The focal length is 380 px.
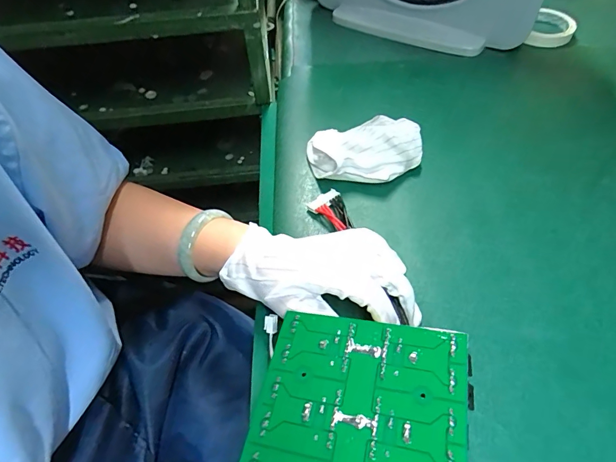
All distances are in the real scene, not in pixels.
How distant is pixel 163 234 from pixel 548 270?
1.169ft

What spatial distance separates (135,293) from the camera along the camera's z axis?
1.489ft

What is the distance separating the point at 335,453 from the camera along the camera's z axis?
22.4 cm

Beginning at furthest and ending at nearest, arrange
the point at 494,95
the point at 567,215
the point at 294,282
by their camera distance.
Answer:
1. the point at 494,95
2. the point at 567,215
3. the point at 294,282

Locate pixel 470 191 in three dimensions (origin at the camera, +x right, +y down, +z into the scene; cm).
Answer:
(17.8, -4.3, 41.0)

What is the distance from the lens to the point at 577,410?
278 millimetres

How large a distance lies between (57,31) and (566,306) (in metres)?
0.587

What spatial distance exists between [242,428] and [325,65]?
1.622ft

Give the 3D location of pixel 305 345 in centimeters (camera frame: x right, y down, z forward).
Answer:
(-0.1, 8.2, 27.2)

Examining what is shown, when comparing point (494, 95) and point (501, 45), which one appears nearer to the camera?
point (494, 95)

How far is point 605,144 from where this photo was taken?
17.25 inches

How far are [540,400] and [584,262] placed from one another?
147 millimetres

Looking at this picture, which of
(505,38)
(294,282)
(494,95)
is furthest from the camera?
(505,38)

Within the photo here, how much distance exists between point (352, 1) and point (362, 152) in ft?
1.176

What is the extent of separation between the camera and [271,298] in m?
0.304

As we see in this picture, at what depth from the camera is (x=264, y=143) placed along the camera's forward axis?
47.0cm

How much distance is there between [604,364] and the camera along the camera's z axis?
29.6 cm

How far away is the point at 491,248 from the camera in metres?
0.364

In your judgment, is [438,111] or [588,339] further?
[438,111]

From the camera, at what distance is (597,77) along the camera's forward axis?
0.511 metres

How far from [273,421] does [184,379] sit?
16.8cm

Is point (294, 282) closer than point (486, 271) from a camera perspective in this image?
Yes

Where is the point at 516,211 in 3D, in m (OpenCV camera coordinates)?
(0.215, -0.020, 0.385)
